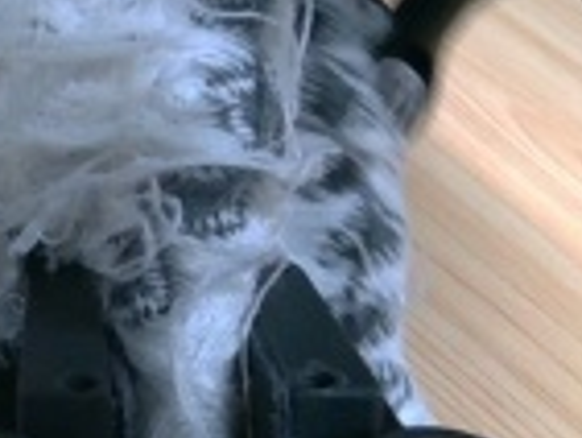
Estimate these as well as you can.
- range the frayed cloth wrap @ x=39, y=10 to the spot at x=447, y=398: 11 cm
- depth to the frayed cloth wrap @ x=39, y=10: 9 cm
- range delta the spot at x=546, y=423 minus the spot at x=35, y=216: 8 cm
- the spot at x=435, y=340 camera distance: 18 cm
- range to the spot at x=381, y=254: 11 cm
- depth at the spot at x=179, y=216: 9 cm
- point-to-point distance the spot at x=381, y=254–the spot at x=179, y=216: 3 cm
